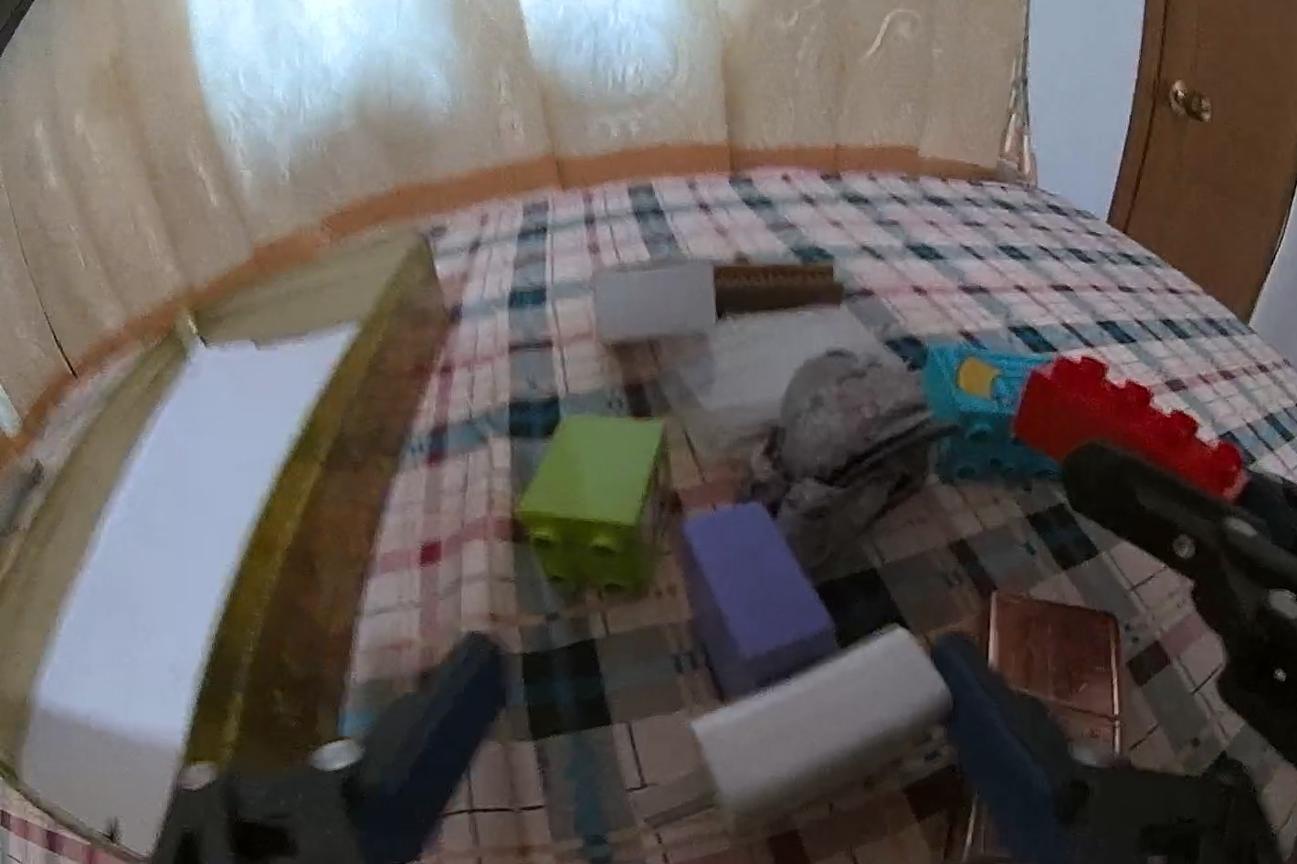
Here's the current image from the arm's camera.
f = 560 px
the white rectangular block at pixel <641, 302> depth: 0.175m
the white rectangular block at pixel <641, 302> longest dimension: 0.040m
